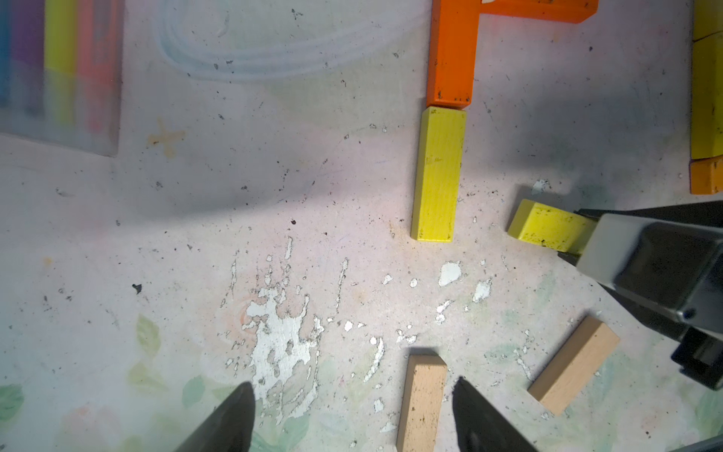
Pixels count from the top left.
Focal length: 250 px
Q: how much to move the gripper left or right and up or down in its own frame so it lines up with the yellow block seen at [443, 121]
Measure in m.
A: right 0.062; up 0.077
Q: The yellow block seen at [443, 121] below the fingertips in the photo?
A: no
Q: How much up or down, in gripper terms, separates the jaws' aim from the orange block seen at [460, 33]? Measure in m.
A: up 0.127
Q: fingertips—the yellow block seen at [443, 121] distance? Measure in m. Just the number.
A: 0.164
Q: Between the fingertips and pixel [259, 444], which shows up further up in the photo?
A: the fingertips
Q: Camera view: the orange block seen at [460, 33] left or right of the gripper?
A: right
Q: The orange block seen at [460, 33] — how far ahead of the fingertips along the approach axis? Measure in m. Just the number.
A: 0.150
